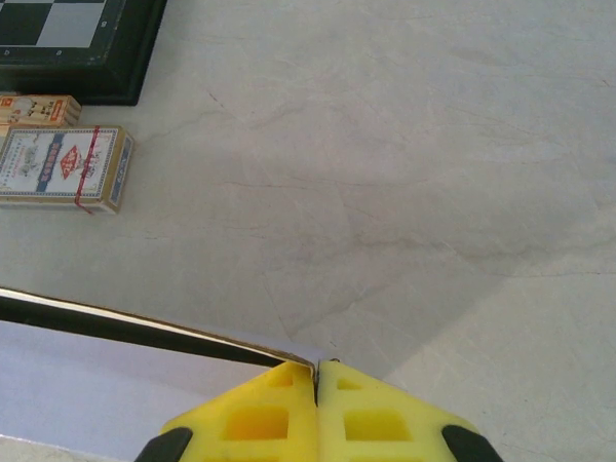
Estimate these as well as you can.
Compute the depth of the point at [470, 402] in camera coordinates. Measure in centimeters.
21.3cm or so.

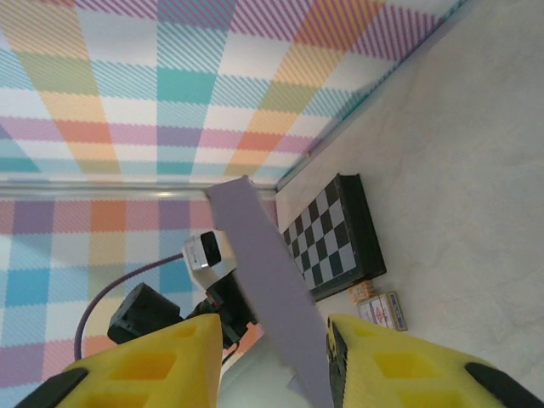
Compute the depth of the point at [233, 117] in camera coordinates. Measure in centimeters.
63.4cm or so.

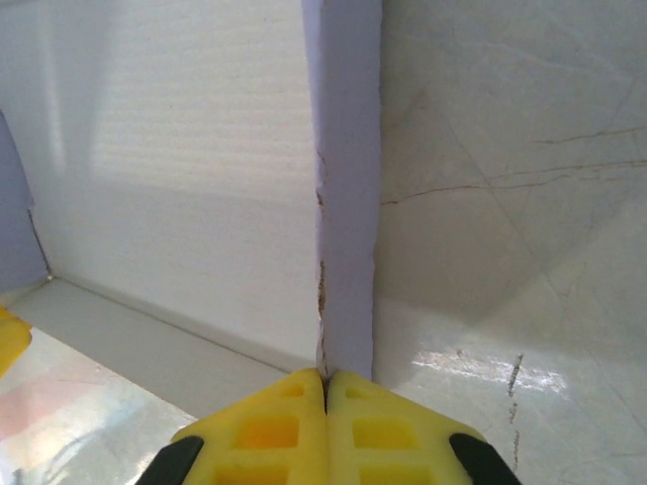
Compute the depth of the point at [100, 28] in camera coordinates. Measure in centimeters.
14.0cm or so.

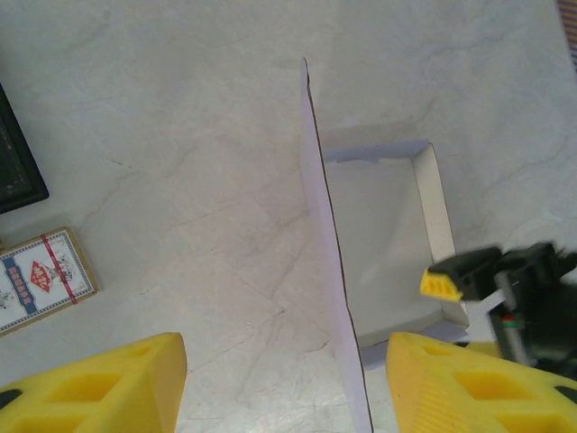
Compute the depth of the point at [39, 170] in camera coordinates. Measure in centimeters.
29.0cm or so.

